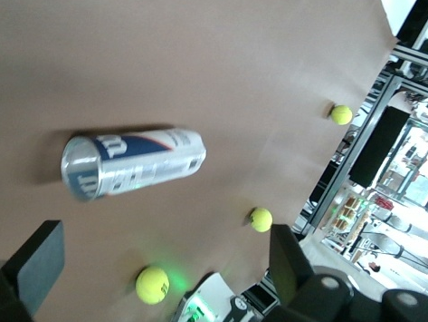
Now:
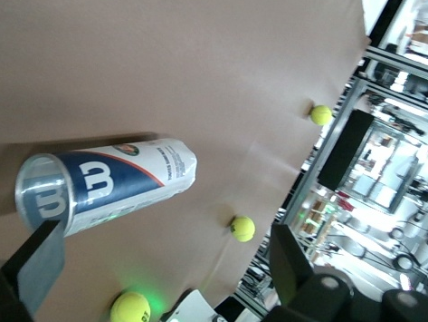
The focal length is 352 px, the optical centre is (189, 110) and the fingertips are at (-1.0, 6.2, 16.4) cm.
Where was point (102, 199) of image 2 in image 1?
[125, 180]
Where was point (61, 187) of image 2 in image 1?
[94, 166]
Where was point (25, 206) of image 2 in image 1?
[69, 177]
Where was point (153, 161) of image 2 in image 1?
[167, 150]
